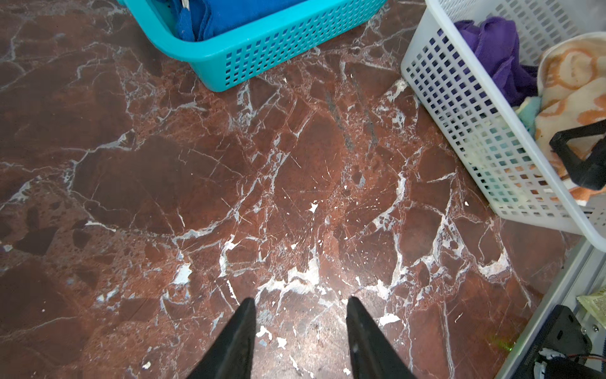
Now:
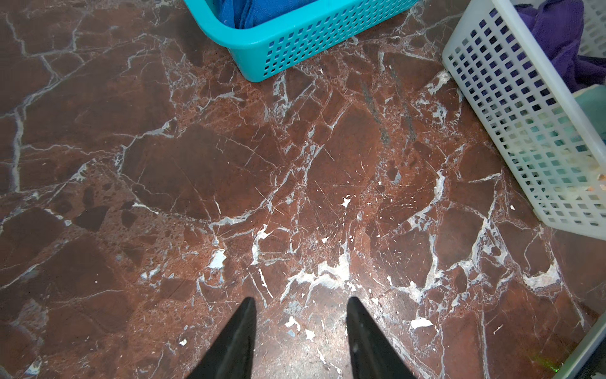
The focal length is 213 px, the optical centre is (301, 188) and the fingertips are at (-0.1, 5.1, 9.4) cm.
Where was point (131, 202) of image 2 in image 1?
[84, 220]
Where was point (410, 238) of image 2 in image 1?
[376, 239]
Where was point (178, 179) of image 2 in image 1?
[137, 193]
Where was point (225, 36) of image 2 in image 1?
[178, 50]
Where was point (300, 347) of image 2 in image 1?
[272, 356]
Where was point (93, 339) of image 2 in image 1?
[41, 373]
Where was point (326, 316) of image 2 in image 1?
[297, 322]
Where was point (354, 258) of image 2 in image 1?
[324, 262]
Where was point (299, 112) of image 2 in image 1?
[264, 121]
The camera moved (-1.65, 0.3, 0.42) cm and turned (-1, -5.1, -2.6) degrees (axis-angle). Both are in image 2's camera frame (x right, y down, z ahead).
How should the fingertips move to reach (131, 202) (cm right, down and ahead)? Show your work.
In image 1: (84, 220)
Lens distortion: small
With the camera's turn undone = (84, 220) rotated by (1, 5.1, 2.6) degrees = (119, 205)
Shift in x = 119 - 131 = -12 px
Pixels from centre = 119 - 301 = -182 px
Depth = (focal length * move right - pixels from centre * move ahead) / shift = (213 * (-1.65) - (-182) * 0.42) / (-12) = (-351.45 - (-76.44)) / (-12) = -275.01 / (-12) = 22.9 cm
Right of the camera = (x - centre x) * depth / focal length = (131 - 301) * 22.9 / 213 = -18.3 cm
Down from the camera = (y - centre y) * depth / focal length = (202 - 188) * 22.9 / 213 = 1.5 cm
From the fingertips = (right, down, depth) - fingertips = (-18.3, 1.5, 22.9) - (-0.1, 5.1, 9.4) = (-18.2, -3.6, 13.5) cm
Is that point where the fingertips would close? no
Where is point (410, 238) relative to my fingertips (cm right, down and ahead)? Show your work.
In image 1: (376, 239)
Lens distortion: small
With the camera's turn undone = (376, 239) rotated by (1, 5.1, 2.6) degrees = (395, 241)
Shift in x = 395 - 410 = -15 px
Pixels from centre = 395 - 301 = 94 px
Depth = (focal length * move right - pixels from centre * move ahead) / shift = (213 * (-1.65) - 94 * 0.42) / (-15) = (-351.45 - 39.48) / (-15) = -390.93 / (-15) = 26.1 cm
Right of the camera ~ 13.4 cm
Down from the camera ~ 5.7 cm
From the fingertips = (right, down, depth) - fingertips = (13.4, 5.7, 26.1) - (-0.1, 5.1, 9.4) = (13.5, 0.6, 16.7) cm
Is that point where the fingertips would close? no
